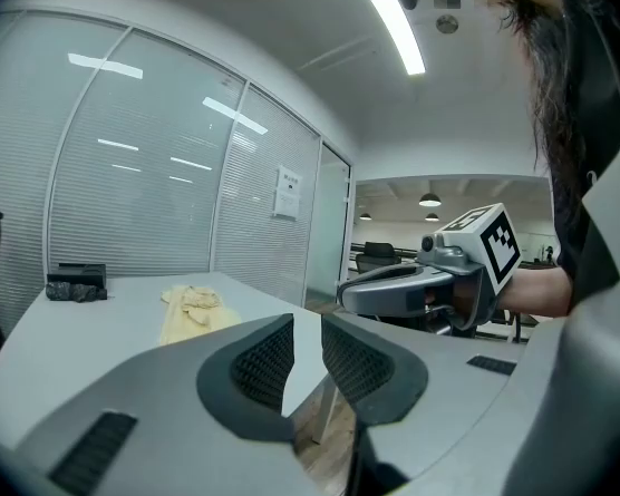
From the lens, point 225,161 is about 1.0 m away.
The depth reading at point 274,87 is 1.2 m.
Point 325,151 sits 2.0 m from the camera.
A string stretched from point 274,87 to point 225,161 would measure 1.0 m.
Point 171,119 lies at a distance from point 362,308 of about 1.3 m.
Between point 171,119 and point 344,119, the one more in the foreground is point 171,119.
